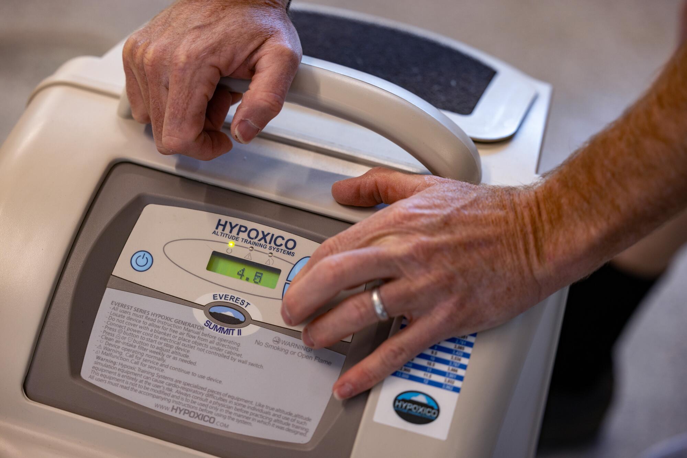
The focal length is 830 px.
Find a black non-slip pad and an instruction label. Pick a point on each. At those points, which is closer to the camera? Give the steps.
Black non-slip pad: at (397, 59), depth ≈ 66.5 cm
Instruction label: at (209, 370), depth ≈ 49.1 cm
Depths: 49.1 < 66.5
Answer: instruction label
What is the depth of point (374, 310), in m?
0.47
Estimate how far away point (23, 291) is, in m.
0.50
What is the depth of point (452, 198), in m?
0.49
